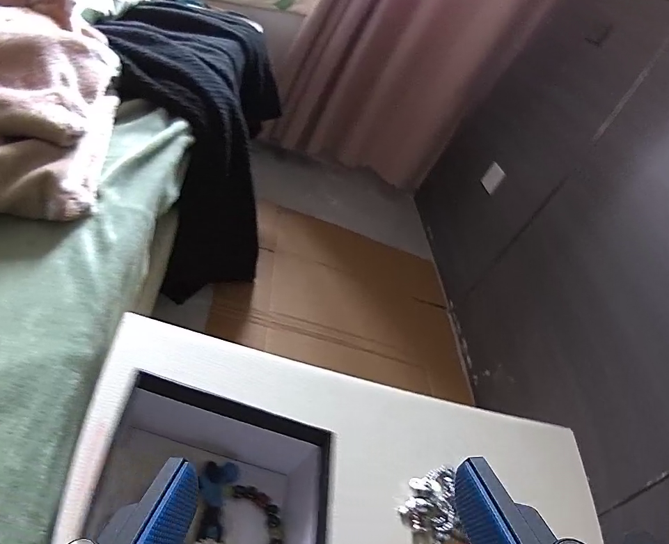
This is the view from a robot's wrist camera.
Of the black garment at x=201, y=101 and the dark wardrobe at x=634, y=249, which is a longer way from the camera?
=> the dark wardrobe
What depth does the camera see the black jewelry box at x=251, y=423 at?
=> about 19.7 centimetres
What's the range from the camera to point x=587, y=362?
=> about 75.3 centimetres
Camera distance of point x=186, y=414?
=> about 19.5 centimetres
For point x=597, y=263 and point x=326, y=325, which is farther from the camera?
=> point x=326, y=325
